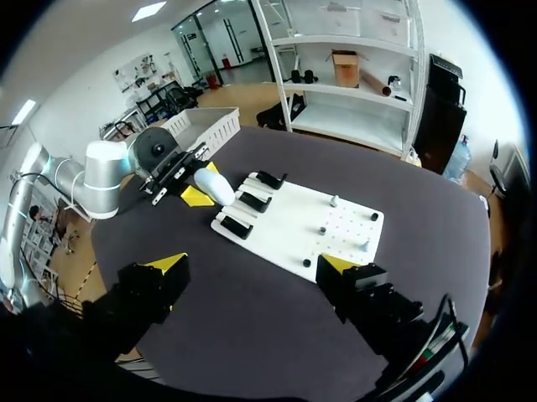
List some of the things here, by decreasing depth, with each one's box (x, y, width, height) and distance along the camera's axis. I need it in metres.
office chair: [166, 87, 32, 27]; 2.264 m
white metal shelf: [292, 104, 111, 53]; 1.374 m
white metal shelf: [284, 81, 130, 31]; 0.934 m
cardboard tube: [360, 70, 31, 26]; 0.867 m
cardboard box: [332, 50, 27, 38]; 0.850 m
white plastic basket: [162, 107, 78, 53]; 0.465 m
black clip: [257, 171, 31, 18]; 0.358 m
black clip: [238, 192, 34, 21]; 0.330 m
black clip: [221, 216, 32, 24]; 0.307 m
white pegboard: [211, 173, 173, 109]; 0.299 m

